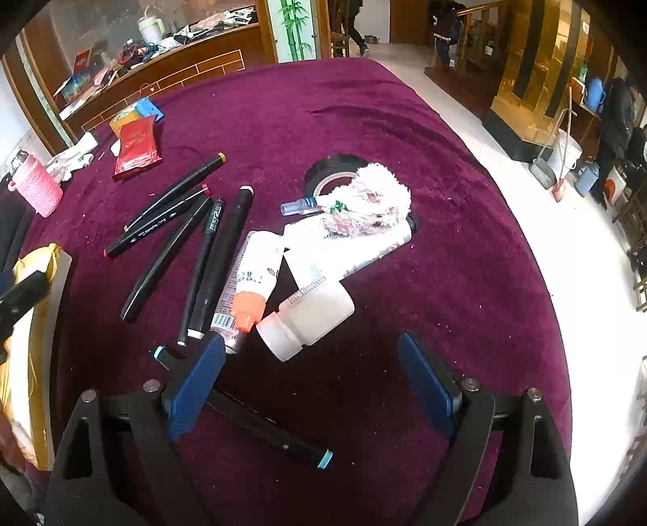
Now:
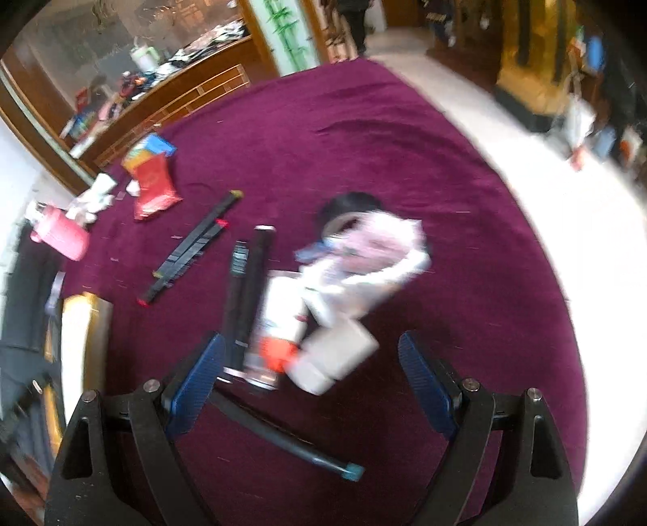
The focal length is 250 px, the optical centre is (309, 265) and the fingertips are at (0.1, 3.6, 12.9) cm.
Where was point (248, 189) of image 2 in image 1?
[235, 156]
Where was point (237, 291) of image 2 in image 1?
[210, 248]
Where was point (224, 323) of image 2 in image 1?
[193, 280]
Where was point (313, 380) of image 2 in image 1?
[282, 344]
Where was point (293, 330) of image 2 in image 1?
[266, 287]
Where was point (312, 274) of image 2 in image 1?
[293, 232]
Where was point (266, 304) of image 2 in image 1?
[241, 260]
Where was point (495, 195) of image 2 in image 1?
[483, 189]
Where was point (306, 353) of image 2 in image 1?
[279, 311]
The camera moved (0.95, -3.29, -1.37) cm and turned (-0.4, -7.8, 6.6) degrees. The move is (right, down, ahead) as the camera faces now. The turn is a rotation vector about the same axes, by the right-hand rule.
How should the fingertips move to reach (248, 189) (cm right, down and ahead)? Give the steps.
Same point in image 1: (235, 156)
Lens distortion: too large to triangulate
Depth ≈ 30.6 cm
Right of the camera ≈ -7.9 cm
Down from the camera ≈ -9.7 cm
From the fingertips = (right, down, depth) - fingertips = (-7.9, -9.7, 30.6) - (0.1, 3.6, 12.9) = (-8.0, -13.3, 17.7) cm
Between the fingers? no
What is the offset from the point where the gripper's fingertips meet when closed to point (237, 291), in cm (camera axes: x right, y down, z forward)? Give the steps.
Same point in image 1: (210, 248)
Lens distortion: small
Without the rotation = (210, 248) rotated by (0.4, 7.8, -6.6) degrees = (246, 256)
Shift in y = 256 - 291 = -35 px
Pixels from centre = 256 - 265 = -9 px
Depth = (focal length · move down - pixels from centre · move ahead) / shift = (250 · (-3.29) - (-9) · (-1.37)) / (-35) = (-822.5 - 12.33) / (-35) = -834.83 / (-35) = 23.9 cm
Right of the camera ≈ -7.2 cm
Down from the camera ≈ 2.6 cm
From the fingertips = (right, down, depth) - fingertips = (-7.2, 2.6, 23.9) - (0.1, 3.6, 12.9) = (-7.3, -1.0, 11.0) cm
Between the fingers? no
